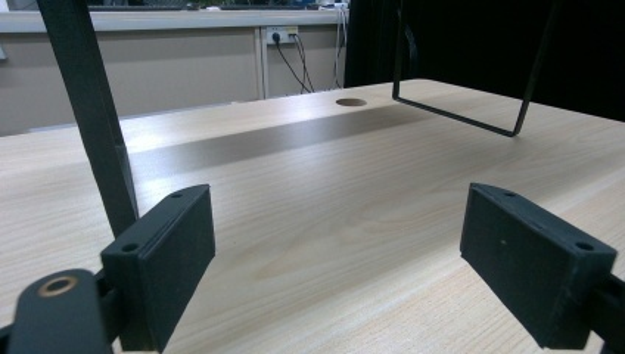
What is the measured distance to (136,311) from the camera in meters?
0.07

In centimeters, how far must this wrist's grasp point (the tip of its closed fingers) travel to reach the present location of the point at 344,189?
15.2

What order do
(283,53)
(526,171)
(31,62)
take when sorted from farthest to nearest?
1. (283,53)
2. (31,62)
3. (526,171)

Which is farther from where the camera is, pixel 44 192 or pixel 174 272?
pixel 44 192

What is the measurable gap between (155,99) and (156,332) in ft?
4.60

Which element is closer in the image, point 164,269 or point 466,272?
point 164,269

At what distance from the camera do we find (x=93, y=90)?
0.14m

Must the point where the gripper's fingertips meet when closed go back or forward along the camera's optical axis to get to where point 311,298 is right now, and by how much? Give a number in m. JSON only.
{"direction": "forward", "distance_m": 0.051}

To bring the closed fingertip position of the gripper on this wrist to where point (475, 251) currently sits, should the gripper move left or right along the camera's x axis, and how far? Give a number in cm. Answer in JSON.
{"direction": "right", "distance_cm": 3.9}

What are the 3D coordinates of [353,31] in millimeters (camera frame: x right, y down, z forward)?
(160, -578, 1264)

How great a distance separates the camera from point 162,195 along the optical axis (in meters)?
0.25

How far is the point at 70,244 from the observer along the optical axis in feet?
0.66

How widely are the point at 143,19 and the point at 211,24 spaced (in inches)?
9.47

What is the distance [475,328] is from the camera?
150mm

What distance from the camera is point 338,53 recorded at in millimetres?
1589

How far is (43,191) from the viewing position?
25.8 centimetres

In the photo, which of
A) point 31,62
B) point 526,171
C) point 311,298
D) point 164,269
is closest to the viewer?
point 164,269

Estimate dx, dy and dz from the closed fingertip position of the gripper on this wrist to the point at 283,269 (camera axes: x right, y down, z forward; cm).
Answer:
(-2.6, 4.5, 7.0)

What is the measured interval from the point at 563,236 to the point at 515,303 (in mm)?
21

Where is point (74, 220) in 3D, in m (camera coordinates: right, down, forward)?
(-0.167, 0.030, 0.222)

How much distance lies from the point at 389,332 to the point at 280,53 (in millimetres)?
1450

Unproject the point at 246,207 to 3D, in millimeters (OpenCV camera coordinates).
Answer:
(-49, 22, 240)

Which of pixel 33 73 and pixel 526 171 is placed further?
pixel 33 73

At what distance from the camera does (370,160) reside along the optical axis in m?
0.32

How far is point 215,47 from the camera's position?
4.294ft

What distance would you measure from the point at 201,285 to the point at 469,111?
44.9cm

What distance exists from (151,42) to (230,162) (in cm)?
114.9
